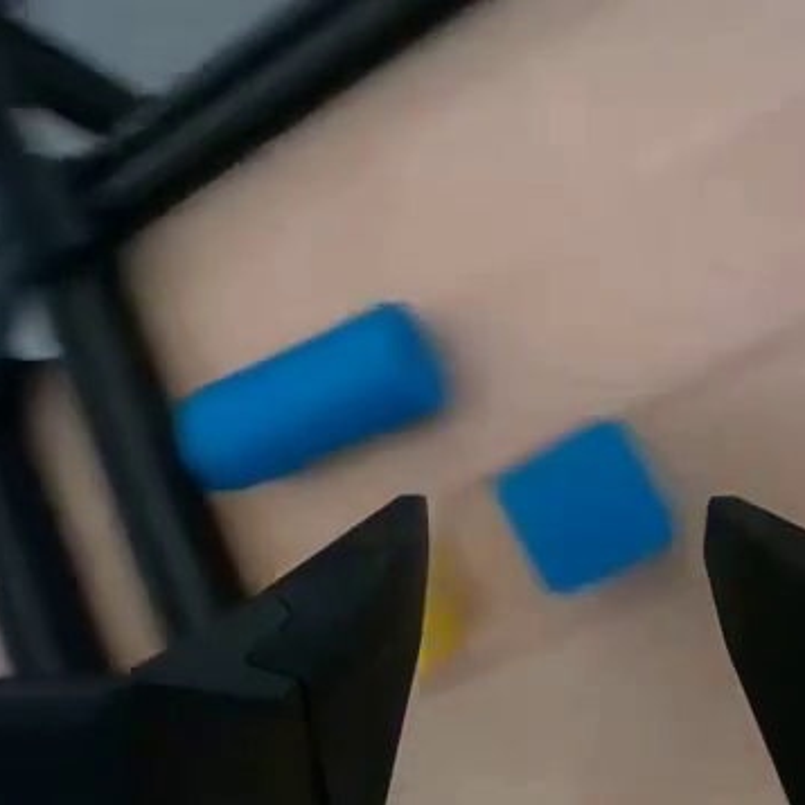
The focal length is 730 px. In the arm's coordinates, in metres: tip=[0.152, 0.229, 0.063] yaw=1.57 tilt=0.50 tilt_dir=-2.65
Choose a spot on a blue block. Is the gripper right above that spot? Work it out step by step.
Blue block: pixel (589, 515)
Spot straight below the gripper: (598, 524)
Error right in the image ~ -0.002 m
Error up in the image ~ 0.002 m
Image right, in the arm's axes = (cos(yaw), sin(yaw)) = (cos(1.57), sin(1.57)) = (0.001, 1.000)
Image up, in the arm's axes = (-sin(yaw), cos(yaw)) = (-1.000, 0.001)
Move = error right * image right + error up * image up = -0.002 * (0.001, 1.000) + 0.002 * (-1.000, 0.001) = (-0.002, -0.002) m
Goal = tip + move = (0.152, 0.229) + (-0.002, -0.002) = (0.150, 0.227) m
Distance to move = sqrt((-0.002)**2 + (-0.002)**2) = 0.003 m
Lined up (within 0.02 m)? 0.003 < 0.02, so yes
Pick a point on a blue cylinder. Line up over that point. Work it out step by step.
Blue cylinder: pixel (352, 384)
Spot straight below the gripper: (598, 524)
Error right in the image ~ -0.058 m
Error up in the image ~ 0.032 m
Image right, in the arm's axes = (cos(yaw), sin(yaw)) = (cos(1.57), sin(1.57)) = (0.001, 1.000)
Image up, in the arm's axes = (-sin(yaw), cos(yaw)) = (-1.000, 0.001)
Move = error right * image right + error up * image up = -0.058 * (0.001, 1.000) + 0.032 * (-1.000, 0.001) = (-0.032, -0.058) m
Goal = tip + move = (0.152, 0.229) + (-0.032, -0.058) = (0.120, 0.171) m
Distance to move = sqrt((-0.032)**2 + (-0.058)**2) = 0.066 m
Already lined up (within 0.02 m)? 0.066 >= 0.02, so no
